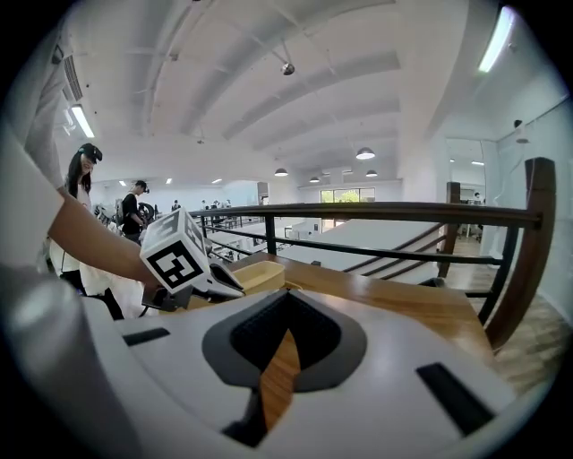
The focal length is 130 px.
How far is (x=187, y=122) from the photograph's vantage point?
10.498 ft

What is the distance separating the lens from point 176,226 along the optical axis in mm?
143

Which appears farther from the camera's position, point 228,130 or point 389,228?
point 228,130

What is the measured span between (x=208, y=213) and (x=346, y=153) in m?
6.422

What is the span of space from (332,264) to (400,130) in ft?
16.760

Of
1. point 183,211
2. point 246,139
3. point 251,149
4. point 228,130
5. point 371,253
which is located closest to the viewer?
point 183,211

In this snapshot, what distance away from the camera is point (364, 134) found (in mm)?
4232

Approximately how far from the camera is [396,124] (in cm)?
323.3

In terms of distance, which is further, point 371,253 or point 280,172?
point 280,172

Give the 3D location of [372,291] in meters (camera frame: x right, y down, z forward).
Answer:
(0.291, 0.230, 0.402)

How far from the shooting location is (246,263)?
0.718 metres

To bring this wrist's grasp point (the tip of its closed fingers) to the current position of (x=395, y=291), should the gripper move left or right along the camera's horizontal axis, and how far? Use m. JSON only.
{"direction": "right", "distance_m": 0.381}

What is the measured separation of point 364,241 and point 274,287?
6.989 ft

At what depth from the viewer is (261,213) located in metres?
0.979

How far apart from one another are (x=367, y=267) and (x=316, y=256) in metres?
1.005

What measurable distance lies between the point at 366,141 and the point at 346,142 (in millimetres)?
864

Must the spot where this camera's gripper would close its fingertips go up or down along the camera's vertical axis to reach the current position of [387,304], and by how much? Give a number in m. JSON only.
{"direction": "down", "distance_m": 0.189}

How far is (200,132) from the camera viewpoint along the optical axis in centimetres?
388.2

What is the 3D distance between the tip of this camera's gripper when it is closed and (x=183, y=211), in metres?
0.185

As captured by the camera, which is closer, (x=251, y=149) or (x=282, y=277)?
(x=282, y=277)

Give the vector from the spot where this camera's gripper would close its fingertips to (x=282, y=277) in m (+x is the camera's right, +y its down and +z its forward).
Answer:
(-0.009, 0.086, 0.246)

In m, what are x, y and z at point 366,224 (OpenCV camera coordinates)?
(1.299, -0.022, 2.068)

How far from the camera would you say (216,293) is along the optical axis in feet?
0.644

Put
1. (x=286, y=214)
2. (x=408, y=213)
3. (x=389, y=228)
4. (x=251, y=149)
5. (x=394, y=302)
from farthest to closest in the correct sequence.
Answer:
(x=251, y=149) → (x=389, y=228) → (x=286, y=214) → (x=408, y=213) → (x=394, y=302)

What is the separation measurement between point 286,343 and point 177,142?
641.2 centimetres

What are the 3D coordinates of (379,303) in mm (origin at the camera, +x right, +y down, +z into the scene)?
(282, 241, 341)

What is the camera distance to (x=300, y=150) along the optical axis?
5.909 meters
